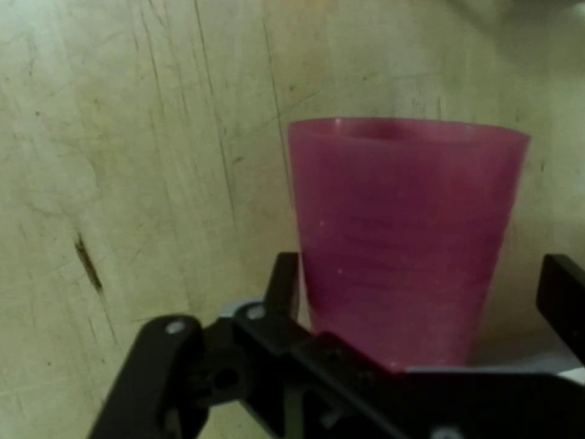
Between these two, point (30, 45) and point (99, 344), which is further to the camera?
point (99, 344)

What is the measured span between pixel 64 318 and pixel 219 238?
0.216 ft

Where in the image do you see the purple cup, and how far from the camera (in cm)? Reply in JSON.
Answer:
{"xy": [405, 219], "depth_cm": 12.4}

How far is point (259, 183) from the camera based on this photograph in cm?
17.9

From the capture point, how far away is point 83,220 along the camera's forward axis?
6.89 inches

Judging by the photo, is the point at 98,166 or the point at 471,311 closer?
the point at 471,311

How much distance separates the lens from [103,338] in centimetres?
18.4

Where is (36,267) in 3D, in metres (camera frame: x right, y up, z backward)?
(-0.095, -0.018, -0.176)

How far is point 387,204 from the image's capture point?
12.4 centimetres

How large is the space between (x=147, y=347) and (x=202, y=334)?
0.015 m

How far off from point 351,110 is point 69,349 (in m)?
0.145

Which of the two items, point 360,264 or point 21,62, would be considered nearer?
point 360,264

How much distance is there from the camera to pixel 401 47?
17.5 cm

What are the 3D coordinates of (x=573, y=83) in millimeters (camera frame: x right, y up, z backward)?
(121, 59, -183)

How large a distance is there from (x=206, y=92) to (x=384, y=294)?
0.326 feet

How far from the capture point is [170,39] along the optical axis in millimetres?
167

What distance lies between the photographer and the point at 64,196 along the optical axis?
17.3cm

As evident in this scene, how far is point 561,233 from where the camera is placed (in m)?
0.195
